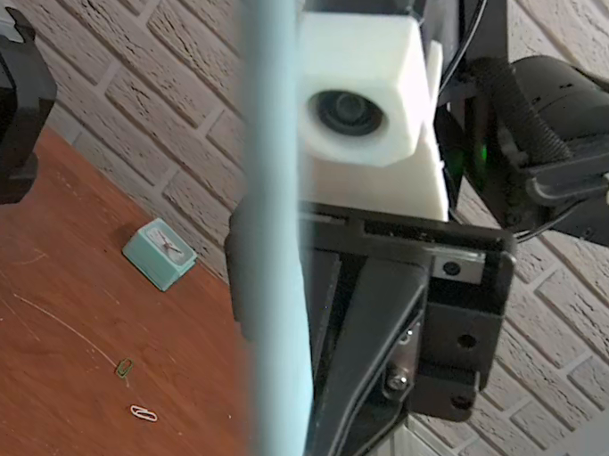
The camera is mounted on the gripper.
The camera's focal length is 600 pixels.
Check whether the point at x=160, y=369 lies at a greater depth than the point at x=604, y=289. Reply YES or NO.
NO
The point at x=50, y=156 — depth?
Somewhere near 25.2 inches.
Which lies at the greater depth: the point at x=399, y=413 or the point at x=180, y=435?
The point at x=180, y=435 is farther.
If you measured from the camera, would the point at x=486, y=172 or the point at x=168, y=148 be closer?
Pretty sure it's the point at x=486, y=172.
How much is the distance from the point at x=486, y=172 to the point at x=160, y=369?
My estimate is 13.6 inches.
